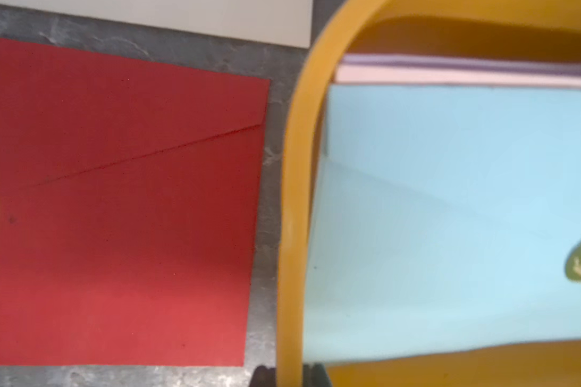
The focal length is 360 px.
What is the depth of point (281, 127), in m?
0.145
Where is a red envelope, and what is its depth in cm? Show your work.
Location: (19, 193)
Endpoints: (18, 364), (24, 43)
Size in pixels = sqrt((24 - 18)**2 + (364 - 43)**2) = 321 px
Physical size ~ 10.9 cm
Distance = focal length * physical size / size in pixels = 360 * 10.9 / 321 = 12.2 cm
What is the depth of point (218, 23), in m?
0.136
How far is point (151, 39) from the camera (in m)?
0.133
